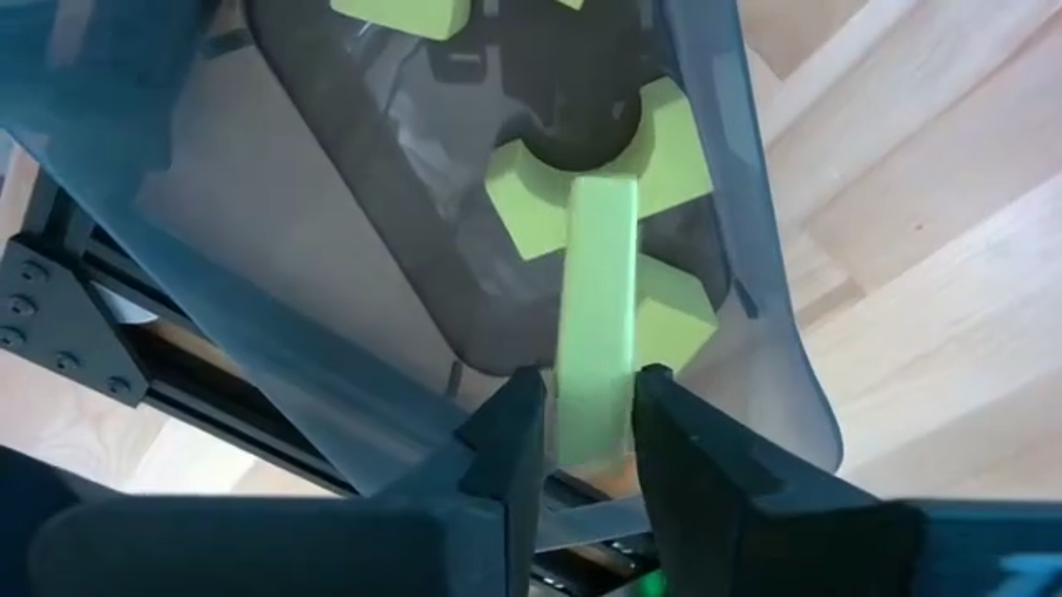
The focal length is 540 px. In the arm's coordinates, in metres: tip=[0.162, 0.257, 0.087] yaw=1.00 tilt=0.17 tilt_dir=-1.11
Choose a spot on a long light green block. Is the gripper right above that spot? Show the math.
Long light green block: at (593, 315)
Spot straight below the gripper: (585, 396)
Gap right in the image ≈ 0.001 m
Gap up in the image ≈ 0.019 m
Image right, in the arm's axes = (cos(yaw), sin(yaw)) = (cos(1.00), sin(1.00)) = (0.540, 0.841)
Image up, in the arm's axes = (-sin(yaw), cos(yaw)) = (-0.841, 0.540)
Move = gap right × image right + gap up × image up = 0.001 × (0.540, 0.841) + 0.019 × (-0.841, 0.540) = (-0.015, 0.011) m
Goal = tip + move = (0.162, 0.257) + (-0.015, 0.011) = (0.147, 0.268) m
Distance to move = √((-0.015)² + 0.011²) = 0.019 m
Lined up (within 0.02 m)? 0.019 < 0.02, so yes
